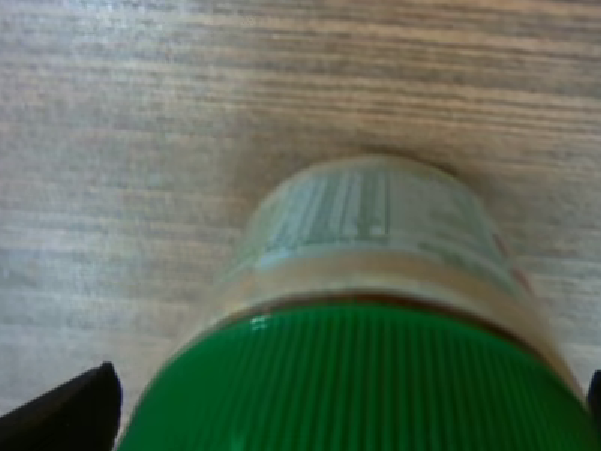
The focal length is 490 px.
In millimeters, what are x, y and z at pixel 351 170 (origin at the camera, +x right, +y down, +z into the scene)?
(12, -12, 108)

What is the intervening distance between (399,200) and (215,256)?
0.183 feet

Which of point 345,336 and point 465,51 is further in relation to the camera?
point 465,51

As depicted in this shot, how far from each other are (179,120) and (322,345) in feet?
0.237

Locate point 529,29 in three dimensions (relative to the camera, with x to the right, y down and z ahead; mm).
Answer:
(47, -40, 94)

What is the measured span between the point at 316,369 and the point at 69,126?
93mm

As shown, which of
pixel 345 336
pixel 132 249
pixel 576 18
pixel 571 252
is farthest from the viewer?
pixel 132 249

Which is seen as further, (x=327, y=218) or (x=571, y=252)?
(x=571, y=252)

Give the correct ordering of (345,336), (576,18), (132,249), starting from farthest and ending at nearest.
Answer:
(132,249) > (576,18) > (345,336)

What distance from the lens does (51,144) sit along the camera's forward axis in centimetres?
12.4

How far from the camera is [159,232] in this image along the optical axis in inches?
5.14

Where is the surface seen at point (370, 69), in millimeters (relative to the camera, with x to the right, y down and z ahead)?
(15, -34, 103)

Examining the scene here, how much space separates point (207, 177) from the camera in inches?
4.77

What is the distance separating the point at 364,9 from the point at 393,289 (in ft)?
0.198

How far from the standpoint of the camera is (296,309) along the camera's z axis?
0.235ft

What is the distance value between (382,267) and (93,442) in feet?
0.199

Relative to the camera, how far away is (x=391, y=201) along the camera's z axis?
0.096 meters

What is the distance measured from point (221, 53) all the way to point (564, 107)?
76 mm

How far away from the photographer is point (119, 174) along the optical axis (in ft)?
0.410

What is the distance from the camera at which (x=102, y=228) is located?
0.436 ft

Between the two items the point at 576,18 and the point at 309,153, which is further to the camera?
the point at 309,153

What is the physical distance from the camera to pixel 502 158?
0.350 ft

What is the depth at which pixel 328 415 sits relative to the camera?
0.185ft
